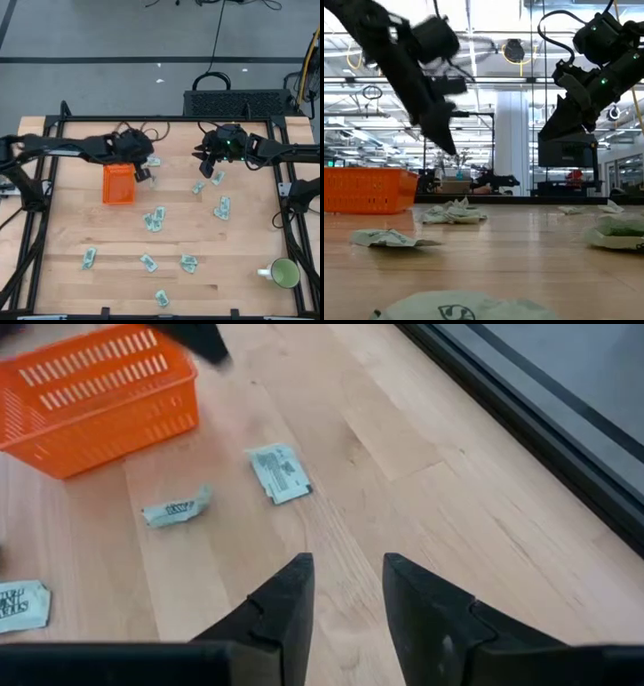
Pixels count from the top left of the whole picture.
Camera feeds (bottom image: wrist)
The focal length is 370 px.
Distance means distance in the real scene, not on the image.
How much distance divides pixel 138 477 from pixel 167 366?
0.129m

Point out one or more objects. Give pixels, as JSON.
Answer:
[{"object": "bin", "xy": [93, 401]}]

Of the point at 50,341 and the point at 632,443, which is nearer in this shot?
the point at 50,341

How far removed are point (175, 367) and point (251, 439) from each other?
0.117 meters

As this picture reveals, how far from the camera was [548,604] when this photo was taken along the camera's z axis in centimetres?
22.9

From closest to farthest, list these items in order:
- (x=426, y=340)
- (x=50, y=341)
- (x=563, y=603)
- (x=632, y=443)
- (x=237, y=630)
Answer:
(x=237, y=630), (x=563, y=603), (x=426, y=340), (x=50, y=341), (x=632, y=443)

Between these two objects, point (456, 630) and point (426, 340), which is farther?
point (426, 340)

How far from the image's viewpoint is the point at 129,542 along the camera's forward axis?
10.36 inches

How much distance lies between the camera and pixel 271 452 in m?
0.303

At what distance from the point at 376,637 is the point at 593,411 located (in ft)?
5.612

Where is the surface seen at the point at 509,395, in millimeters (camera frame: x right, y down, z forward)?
(156, -91, 311)

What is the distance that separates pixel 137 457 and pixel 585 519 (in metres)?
0.345

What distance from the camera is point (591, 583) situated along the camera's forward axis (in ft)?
0.773

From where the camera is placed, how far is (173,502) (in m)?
0.276

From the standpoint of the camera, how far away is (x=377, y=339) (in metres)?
0.388

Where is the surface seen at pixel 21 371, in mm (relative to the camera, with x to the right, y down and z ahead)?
(-257, -114, 306)

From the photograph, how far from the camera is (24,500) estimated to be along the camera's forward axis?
28.7cm

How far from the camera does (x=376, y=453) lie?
0.302m
